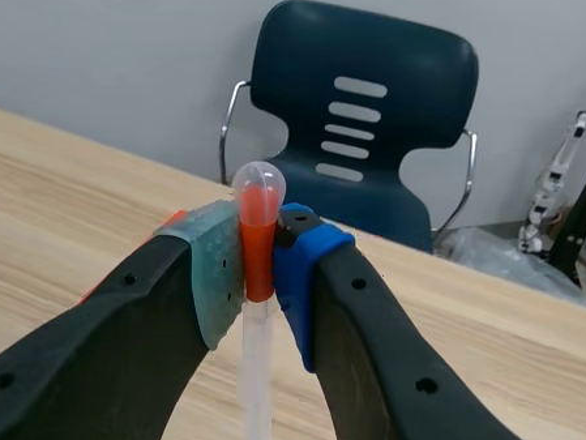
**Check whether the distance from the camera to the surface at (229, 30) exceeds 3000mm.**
No.

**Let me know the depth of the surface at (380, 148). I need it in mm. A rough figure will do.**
1144mm.

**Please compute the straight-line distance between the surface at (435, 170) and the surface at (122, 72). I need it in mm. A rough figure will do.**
925mm.

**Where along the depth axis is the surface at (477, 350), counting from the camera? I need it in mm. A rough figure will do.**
404mm.

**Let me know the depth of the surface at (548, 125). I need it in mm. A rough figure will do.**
1554mm.

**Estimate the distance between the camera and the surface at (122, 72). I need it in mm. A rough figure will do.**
1079mm.

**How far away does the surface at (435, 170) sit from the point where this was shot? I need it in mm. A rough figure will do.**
1532mm.

